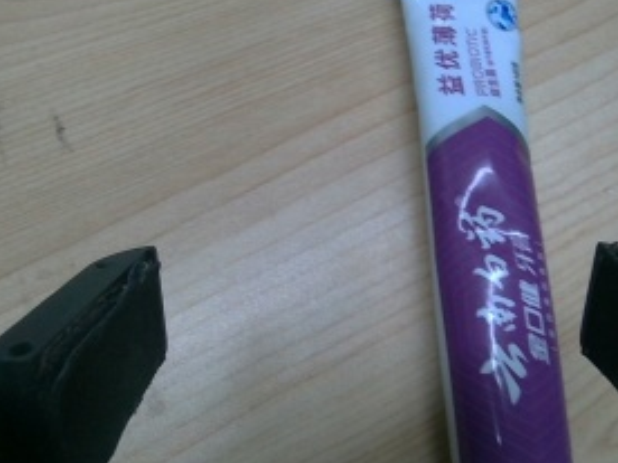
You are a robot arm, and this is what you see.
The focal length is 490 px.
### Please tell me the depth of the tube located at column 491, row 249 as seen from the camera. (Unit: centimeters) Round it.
13 cm

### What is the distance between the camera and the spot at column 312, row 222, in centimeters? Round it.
16 cm

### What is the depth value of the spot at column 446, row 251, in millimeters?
137 mm

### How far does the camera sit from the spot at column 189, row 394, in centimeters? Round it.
15 cm

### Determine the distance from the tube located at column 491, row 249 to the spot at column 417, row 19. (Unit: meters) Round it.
0.08 m

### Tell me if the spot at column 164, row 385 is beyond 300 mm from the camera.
No

